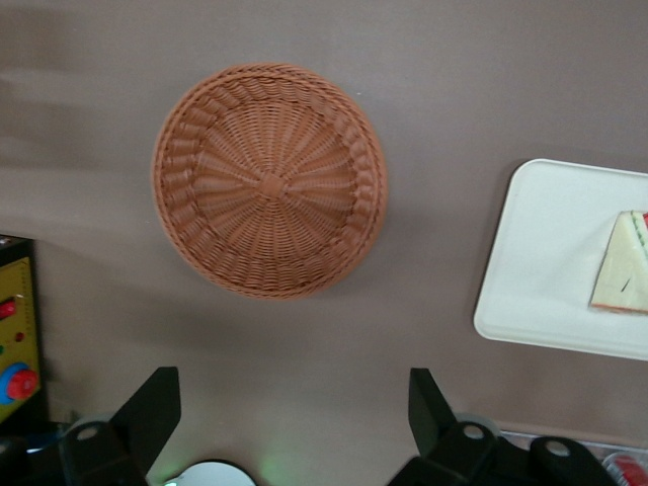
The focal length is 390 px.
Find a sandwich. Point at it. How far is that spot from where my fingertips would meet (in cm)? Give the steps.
Where the fingertips would meet: pixel (297, 374), depth ≈ 16.3 cm
Sandwich: pixel (625, 275), depth ≈ 55.1 cm
Ahead = object depth - fingertip depth = 55.1 - 16.3 = 38.8 cm
Right of the fingertips ≈ 43.4 cm
Down from the fingertips ≈ -1.3 cm
Total distance = sqrt(ahead^2 + right^2 + down^2) = sqrt(38.8^2 + 43.4^2 + (-1.3)^2) = 58.2 cm
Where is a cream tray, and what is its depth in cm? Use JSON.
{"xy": [547, 253], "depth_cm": 54.7}
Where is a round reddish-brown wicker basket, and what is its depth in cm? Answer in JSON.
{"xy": [269, 181], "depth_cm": 52.6}
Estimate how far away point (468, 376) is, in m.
0.612
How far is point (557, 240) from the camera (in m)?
0.541
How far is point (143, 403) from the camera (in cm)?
12.0
